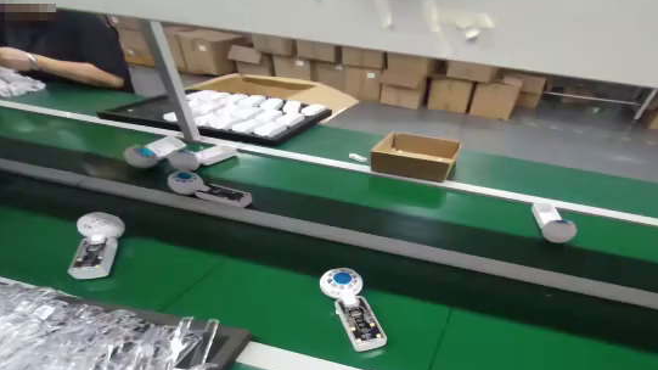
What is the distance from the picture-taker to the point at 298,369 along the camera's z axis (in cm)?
43.7

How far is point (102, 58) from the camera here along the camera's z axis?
1594 mm

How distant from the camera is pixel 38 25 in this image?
157.5 centimetres

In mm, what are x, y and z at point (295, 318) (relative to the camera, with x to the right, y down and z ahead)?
(-56, 265, 552)

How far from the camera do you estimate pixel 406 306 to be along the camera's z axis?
1.809ft

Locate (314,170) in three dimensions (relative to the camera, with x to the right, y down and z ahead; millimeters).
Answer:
(-36, -48, 1123)

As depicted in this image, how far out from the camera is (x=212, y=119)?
4.402 feet

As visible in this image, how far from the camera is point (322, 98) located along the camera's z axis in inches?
68.81

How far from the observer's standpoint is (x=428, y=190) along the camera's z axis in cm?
104.2

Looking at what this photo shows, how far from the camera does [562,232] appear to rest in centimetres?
69.4

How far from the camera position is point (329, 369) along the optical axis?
432 mm
